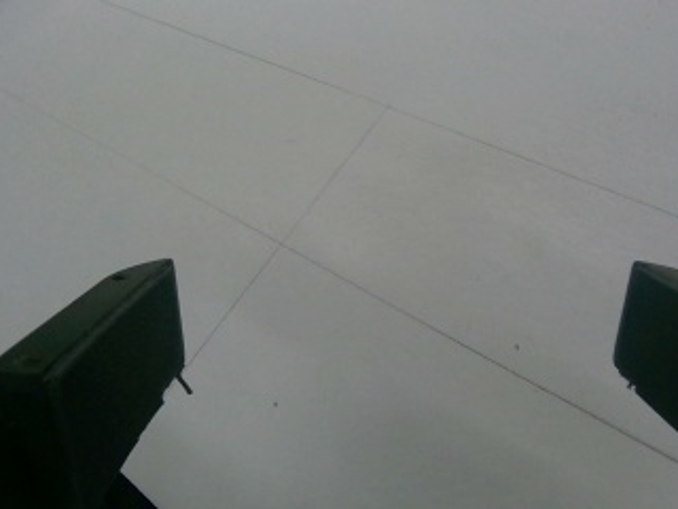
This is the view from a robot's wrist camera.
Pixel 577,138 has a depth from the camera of 21.1 centimetres.
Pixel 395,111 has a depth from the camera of 23.7 centimetres.
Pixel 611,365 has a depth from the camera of 16.5 centimetres.
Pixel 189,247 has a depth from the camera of 22.0 centimetres.
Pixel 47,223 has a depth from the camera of 24.0 centimetres.
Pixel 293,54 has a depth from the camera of 26.9 centimetres.
